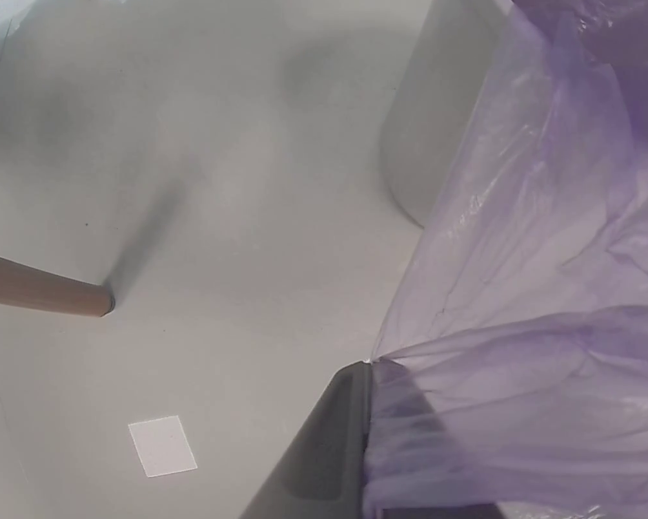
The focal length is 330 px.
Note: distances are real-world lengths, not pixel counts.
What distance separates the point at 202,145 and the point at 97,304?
180mm

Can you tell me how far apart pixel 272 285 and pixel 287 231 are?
5.3 centimetres

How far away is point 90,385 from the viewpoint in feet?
0.924

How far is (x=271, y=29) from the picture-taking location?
341 mm

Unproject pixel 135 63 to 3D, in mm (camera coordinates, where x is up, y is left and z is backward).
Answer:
(217, 228, -322)

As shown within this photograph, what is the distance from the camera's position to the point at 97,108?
31.3 centimetres

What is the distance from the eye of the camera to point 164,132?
317 millimetres

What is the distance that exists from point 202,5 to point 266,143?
0.733ft

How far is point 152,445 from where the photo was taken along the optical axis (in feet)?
0.910

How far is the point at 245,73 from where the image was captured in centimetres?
33.2

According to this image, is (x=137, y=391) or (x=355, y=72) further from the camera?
(x=355, y=72)

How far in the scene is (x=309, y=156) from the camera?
12.90 inches

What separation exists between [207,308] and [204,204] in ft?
0.319

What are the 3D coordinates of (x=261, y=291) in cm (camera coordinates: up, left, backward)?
(-3.0, 5.7, -30.8)

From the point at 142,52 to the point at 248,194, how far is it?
0.749ft

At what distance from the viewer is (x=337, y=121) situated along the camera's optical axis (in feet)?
1.098

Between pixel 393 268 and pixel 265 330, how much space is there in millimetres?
132

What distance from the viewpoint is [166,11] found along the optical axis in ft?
1.093

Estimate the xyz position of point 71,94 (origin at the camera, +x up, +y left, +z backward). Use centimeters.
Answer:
(17.5, 30.3, -31.0)
